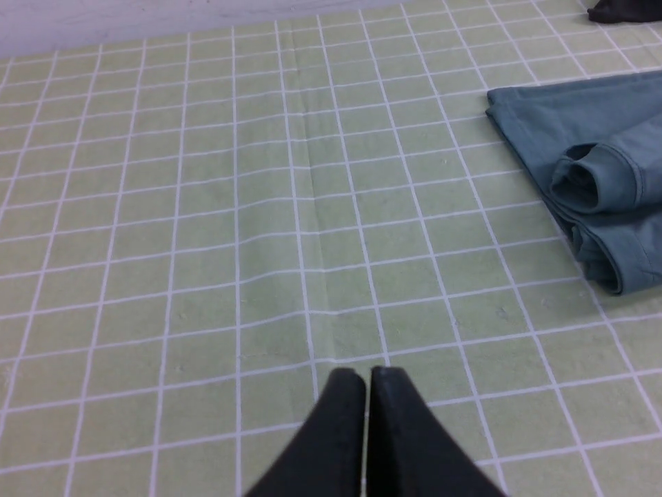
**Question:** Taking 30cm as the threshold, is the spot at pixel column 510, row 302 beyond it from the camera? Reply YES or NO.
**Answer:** YES.

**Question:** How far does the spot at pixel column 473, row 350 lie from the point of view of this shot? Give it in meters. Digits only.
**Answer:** 0.382

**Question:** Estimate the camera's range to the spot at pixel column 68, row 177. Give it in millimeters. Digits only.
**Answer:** 533

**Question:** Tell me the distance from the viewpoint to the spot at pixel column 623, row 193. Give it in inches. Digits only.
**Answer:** 16.0

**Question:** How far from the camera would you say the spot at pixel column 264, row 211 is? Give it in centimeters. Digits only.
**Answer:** 48.2

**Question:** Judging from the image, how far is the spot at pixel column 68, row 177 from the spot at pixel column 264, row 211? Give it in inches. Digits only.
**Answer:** 7.0

